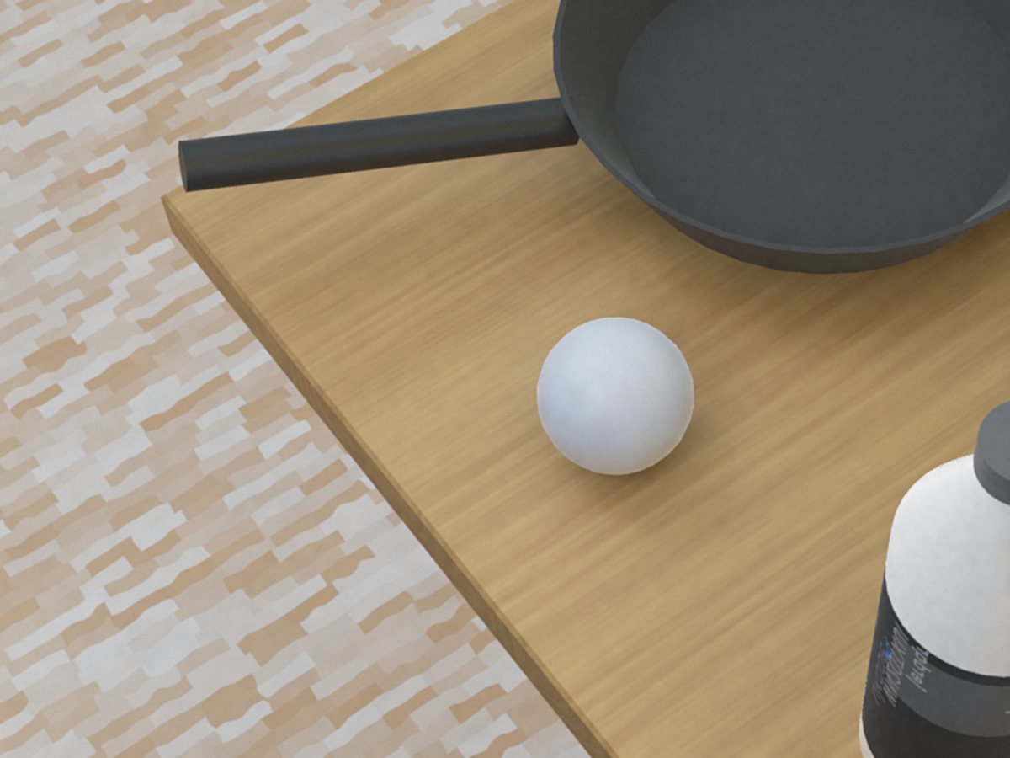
In camera coordinates, the ball at [615, 396] has a depth of 0.791 meters.
Pixel [826, 8] has a depth from the camera of 0.973 meters.
From where the picture was taken, pixel [401, 194] is about 0.931 meters away.
Along the camera's viewing axis, pixel [600, 432] is 0.796 meters out.
From the camera's viewpoint, the farther of pixel [639, 141] and pixel [871, 597] is pixel [639, 141].
For pixel [41, 189] versus pixel [991, 414], closer to the camera is pixel [991, 414].
